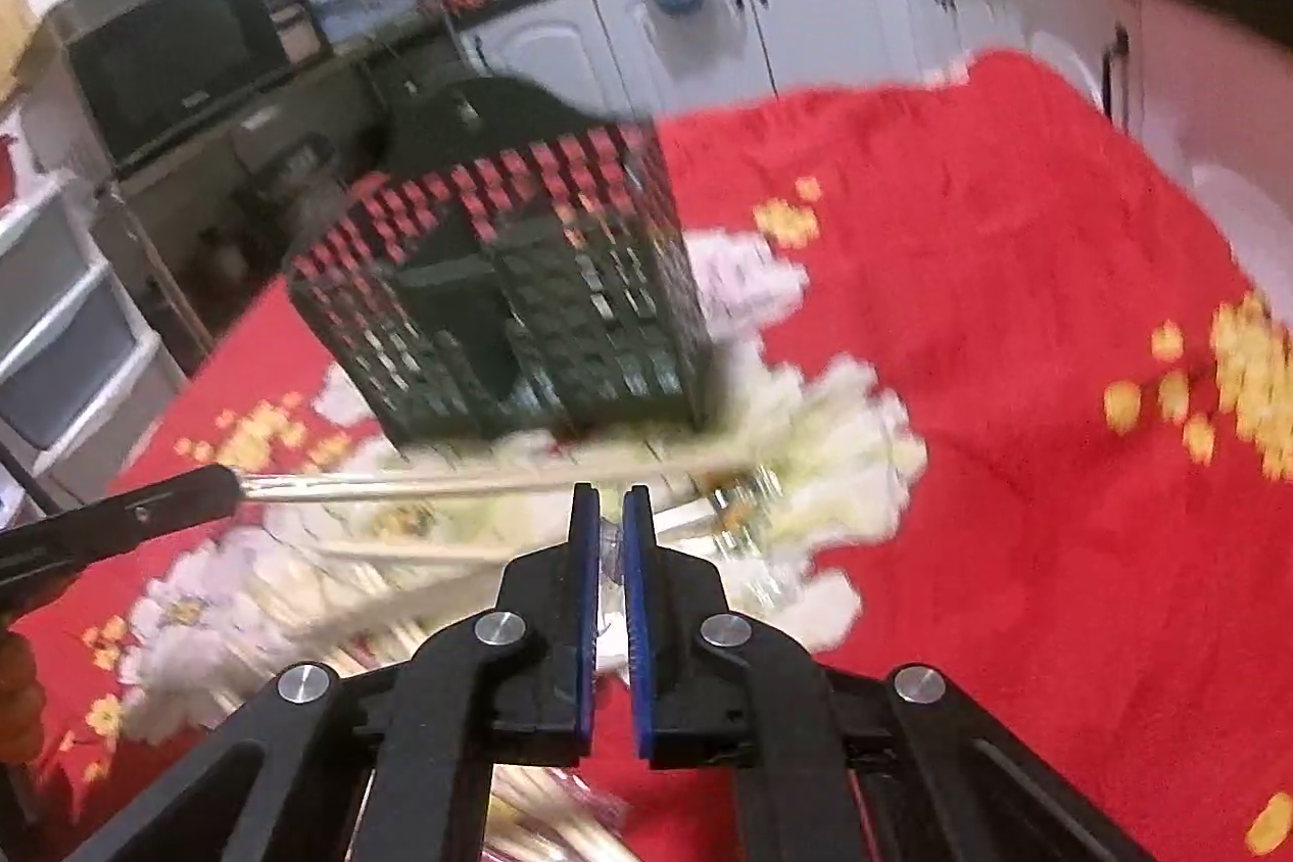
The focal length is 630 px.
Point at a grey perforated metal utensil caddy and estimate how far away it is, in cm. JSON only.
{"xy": [510, 291], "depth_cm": 24.7}
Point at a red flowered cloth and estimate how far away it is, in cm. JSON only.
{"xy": [1111, 627], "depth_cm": 13.2}
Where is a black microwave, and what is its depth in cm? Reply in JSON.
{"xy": [186, 55], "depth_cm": 82.3}
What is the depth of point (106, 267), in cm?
78.7
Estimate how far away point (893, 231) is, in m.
0.323
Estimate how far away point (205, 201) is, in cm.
128.4
